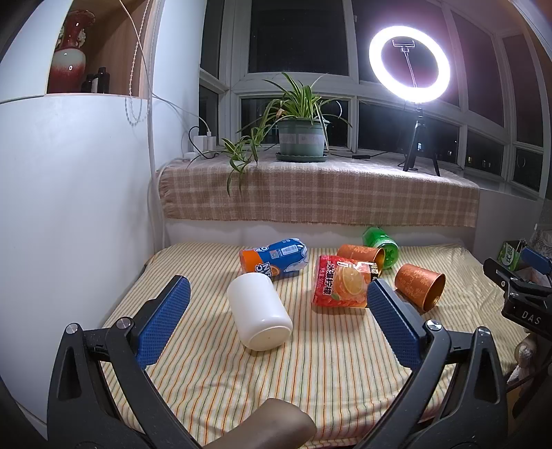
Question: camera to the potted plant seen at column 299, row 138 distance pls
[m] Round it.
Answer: 0.52 meters.

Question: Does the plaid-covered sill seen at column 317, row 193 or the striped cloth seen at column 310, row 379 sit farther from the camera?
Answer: The plaid-covered sill.

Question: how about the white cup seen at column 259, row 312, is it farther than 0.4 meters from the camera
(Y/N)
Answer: N.

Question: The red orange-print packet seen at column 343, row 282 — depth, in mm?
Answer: 289 millimeters.

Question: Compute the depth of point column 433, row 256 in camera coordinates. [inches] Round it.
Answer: 17 inches.

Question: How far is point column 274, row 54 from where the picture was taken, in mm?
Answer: 960 millimeters.

